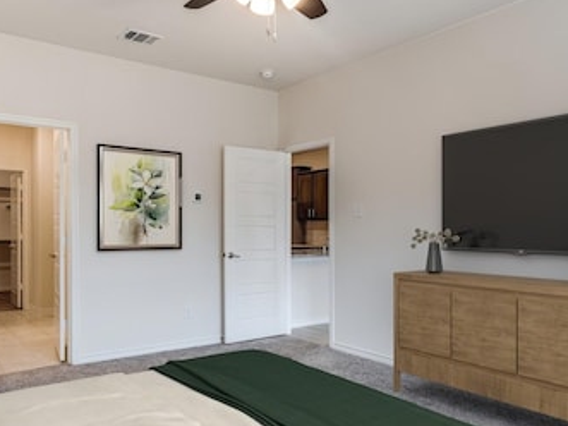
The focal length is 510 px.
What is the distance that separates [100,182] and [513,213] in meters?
3.43

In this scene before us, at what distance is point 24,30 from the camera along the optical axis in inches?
162

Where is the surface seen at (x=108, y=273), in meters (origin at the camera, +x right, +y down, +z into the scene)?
(-1.61, 0.57, 4.67)

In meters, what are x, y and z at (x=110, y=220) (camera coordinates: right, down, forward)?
(-1.59, 0.08, 4.70)

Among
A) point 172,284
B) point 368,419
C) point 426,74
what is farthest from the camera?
point 172,284

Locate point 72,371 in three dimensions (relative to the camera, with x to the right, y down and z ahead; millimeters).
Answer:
(-1767, 1336, 4201)

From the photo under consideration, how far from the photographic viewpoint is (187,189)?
519cm

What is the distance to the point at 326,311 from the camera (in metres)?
6.47

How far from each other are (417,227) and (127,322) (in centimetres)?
276

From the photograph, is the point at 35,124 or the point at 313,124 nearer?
the point at 35,124

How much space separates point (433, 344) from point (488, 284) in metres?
0.61

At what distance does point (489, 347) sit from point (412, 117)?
203cm

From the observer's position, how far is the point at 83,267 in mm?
4528

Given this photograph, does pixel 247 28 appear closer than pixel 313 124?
Yes

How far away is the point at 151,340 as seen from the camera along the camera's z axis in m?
4.86

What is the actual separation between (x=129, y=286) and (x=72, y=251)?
61 centimetres

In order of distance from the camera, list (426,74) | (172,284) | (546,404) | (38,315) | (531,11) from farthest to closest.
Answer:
(38,315)
(172,284)
(426,74)
(531,11)
(546,404)

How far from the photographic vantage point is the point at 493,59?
12.4 feet

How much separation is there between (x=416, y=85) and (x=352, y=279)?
1.81m

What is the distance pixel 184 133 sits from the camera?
17.1 feet

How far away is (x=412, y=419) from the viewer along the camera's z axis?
168 cm

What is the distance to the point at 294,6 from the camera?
2805 mm
